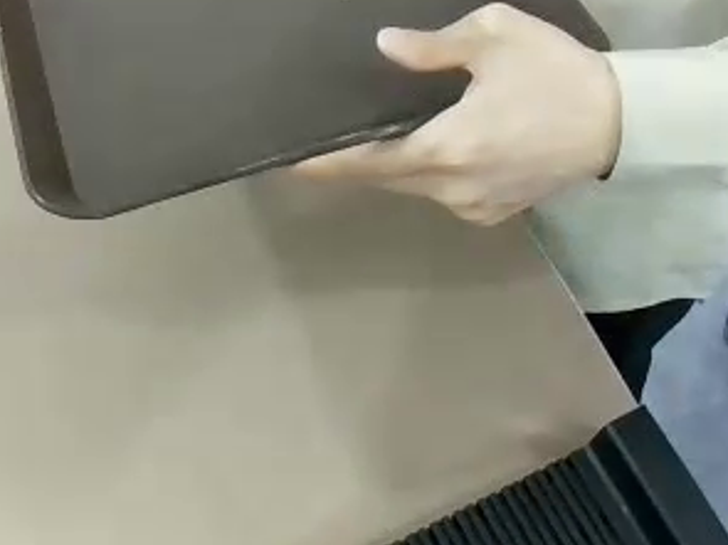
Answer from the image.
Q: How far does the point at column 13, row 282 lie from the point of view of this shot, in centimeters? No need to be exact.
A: 61 cm
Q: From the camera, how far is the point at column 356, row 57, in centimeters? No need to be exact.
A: 44 cm
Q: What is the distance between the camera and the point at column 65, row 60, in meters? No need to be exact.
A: 0.45 m
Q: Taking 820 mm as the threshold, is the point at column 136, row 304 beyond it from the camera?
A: no
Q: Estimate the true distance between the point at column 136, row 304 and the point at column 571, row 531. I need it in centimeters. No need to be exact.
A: 32 cm
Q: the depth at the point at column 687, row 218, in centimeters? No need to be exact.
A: 61 cm
